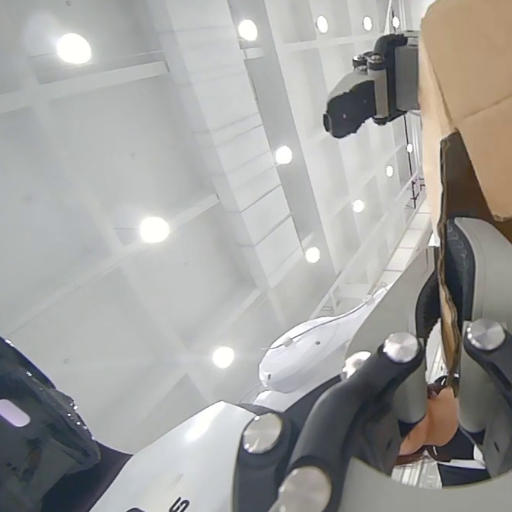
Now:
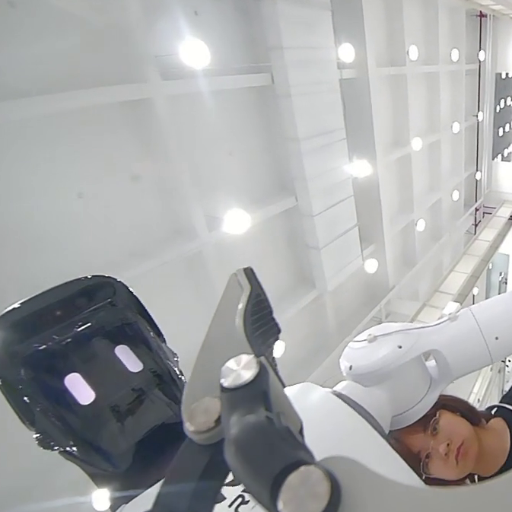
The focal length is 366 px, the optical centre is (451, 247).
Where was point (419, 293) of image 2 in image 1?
[367, 274]
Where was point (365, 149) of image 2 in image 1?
[285, 133]
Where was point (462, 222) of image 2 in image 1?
[401, 197]
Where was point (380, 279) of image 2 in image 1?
[325, 267]
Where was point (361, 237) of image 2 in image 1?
[297, 227]
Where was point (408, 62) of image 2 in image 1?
[318, 35]
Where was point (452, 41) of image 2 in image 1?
[362, 9]
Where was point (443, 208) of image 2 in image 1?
[378, 185]
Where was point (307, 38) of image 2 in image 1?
[200, 18]
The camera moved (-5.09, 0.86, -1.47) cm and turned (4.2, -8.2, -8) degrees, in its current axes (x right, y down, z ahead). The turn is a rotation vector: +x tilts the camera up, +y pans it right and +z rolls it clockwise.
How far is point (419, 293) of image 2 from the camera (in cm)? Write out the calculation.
In image 1: (367, 274)
Lens distortion: small
With the camera's turn undone = (367, 274) rotated by (-4.2, 8.2, 8) degrees = (415, 292)
Disparity in x = 415 − 419 = -4 px, too small to triangulate
Depth ≈ 662.0 cm
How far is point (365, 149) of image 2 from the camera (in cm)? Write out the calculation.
In image 1: (285, 133)
Lens distortion: small
With the camera's turn undone = (285, 133) rotated by (-4.2, 8.2, 8) degrees = (361, 150)
Disparity in x = 361 − 365 = -4 px, too small to triangulate
Depth ≈ 519.6 cm
